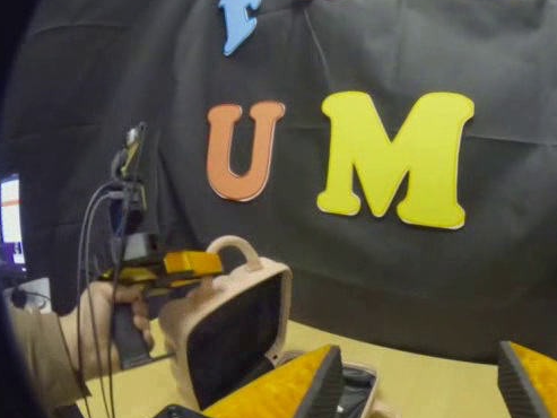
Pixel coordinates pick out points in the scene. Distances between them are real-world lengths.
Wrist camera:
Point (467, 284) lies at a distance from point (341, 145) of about 45.0cm.
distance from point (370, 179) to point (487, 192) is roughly 25.8cm
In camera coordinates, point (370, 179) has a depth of 79.8cm.
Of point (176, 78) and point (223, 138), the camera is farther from point (176, 78).
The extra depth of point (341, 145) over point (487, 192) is 17.6cm.
